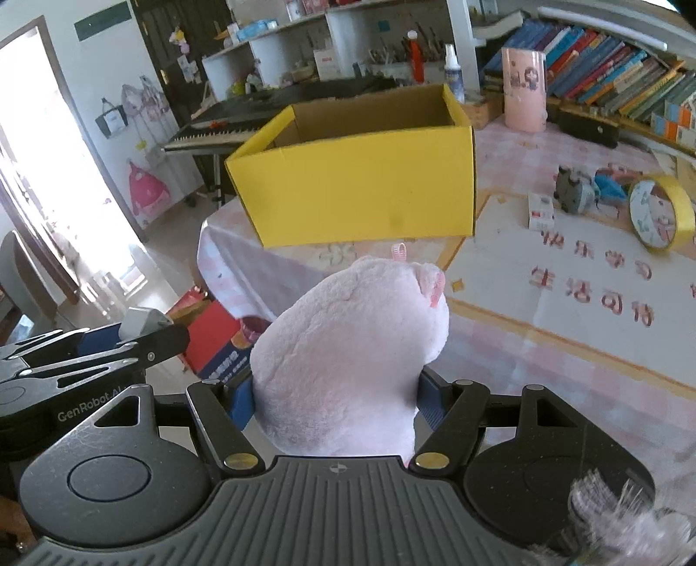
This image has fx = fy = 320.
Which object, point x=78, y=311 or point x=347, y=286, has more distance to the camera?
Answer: I think point x=78, y=311.
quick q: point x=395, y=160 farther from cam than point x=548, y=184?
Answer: No.
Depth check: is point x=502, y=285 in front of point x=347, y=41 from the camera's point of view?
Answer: Yes.
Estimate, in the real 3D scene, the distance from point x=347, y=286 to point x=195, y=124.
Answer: Straight line: 132.0 cm.
